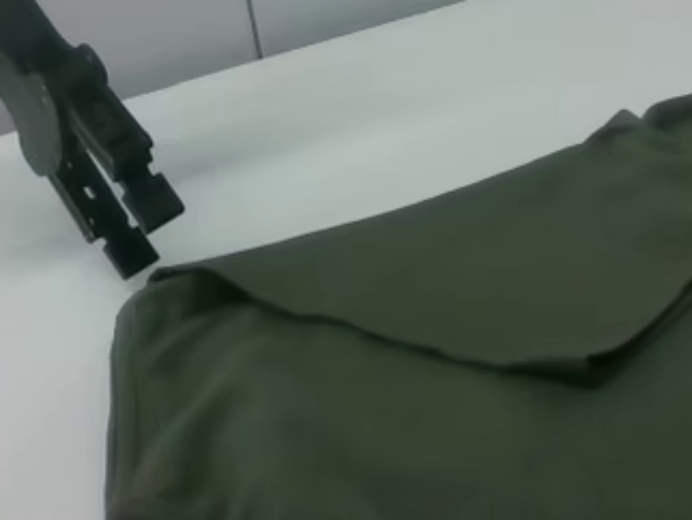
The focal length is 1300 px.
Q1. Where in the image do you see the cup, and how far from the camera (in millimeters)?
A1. I can't see the cup here.

Q2. Give a pixel on the cloth, and its distance along the optical axis in millimeters.
A2. [542, 488], 391 millimetres

